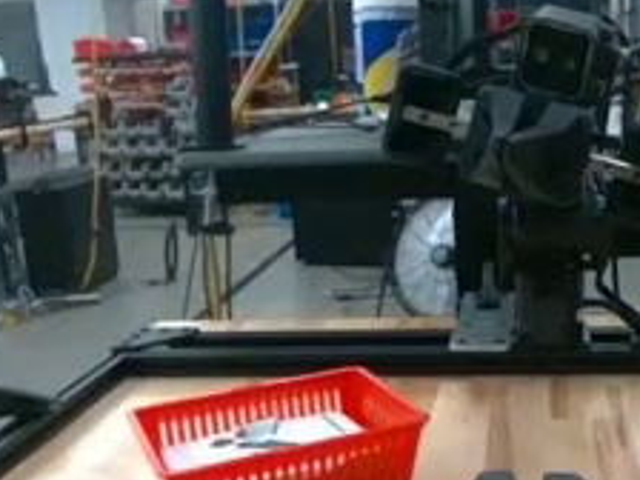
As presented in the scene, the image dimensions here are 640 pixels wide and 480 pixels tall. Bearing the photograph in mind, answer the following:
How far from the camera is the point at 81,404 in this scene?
78.1 centimetres

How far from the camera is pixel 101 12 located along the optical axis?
4.795 meters

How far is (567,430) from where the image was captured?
647 millimetres

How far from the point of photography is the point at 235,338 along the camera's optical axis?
0.910 meters

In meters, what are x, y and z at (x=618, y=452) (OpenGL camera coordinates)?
(0.203, -0.144, -0.599)

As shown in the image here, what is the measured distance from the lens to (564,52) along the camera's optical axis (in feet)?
1.882

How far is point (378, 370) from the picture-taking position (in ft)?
2.677

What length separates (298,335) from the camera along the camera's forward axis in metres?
0.895

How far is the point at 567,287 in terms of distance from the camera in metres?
0.778

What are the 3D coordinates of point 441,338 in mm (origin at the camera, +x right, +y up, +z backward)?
(114, -91, -846)

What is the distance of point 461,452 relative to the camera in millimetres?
623
